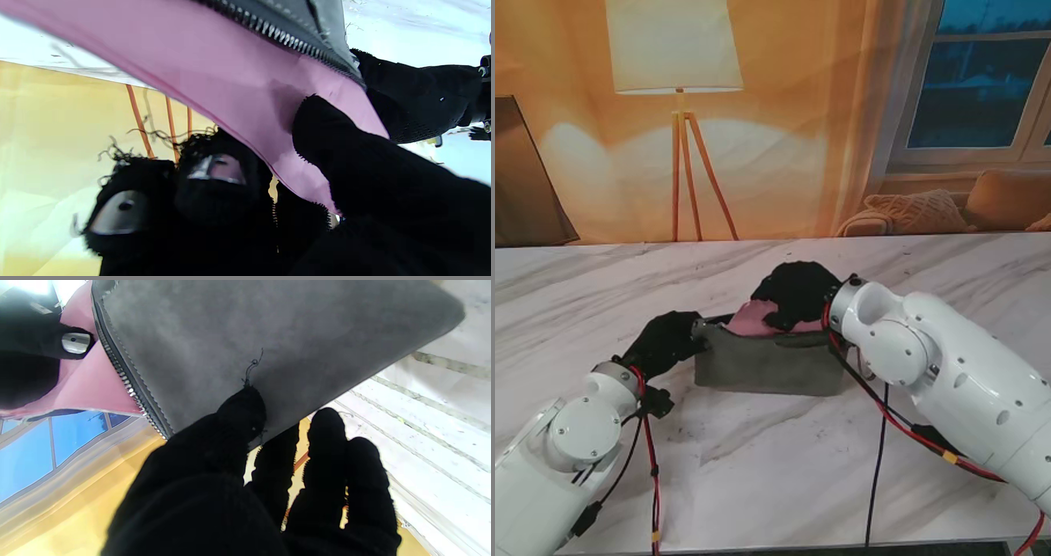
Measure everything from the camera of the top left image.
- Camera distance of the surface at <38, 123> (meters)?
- Roughly 0.344 meters.
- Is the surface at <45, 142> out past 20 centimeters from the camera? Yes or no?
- Yes
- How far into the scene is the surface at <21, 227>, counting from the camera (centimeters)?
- Roughly 29.0 centimeters from the viewpoint.
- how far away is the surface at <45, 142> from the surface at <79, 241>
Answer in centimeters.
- Close to 16.5 centimeters.
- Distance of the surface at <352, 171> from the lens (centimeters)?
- Close to 6.8 centimeters.
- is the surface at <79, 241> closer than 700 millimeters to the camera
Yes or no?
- Yes
